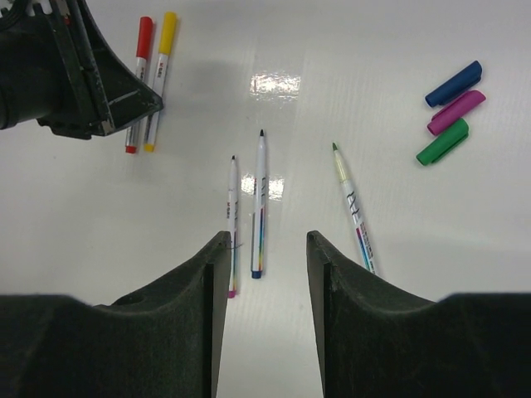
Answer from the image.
(1) Dragging the mouse pointer from the white pen at pixel (260, 178) to the green cap at pixel (456, 133) in this image, which way would it move, right or left?
Options: right | left
Solution: right
(2) Suppose the white pen at pixel (260, 178) slid a tiny bit right within the picture. Would its on-screen distance from the green cap at pixel (456, 133) grow?
Options: no | yes
Solution: no
(3) Measuring the blue cap at pixel (469, 76)'s sideways offset from the gripper along the camera's right-to-left axis, is it positive or negative?
Options: positive | negative
Solution: negative
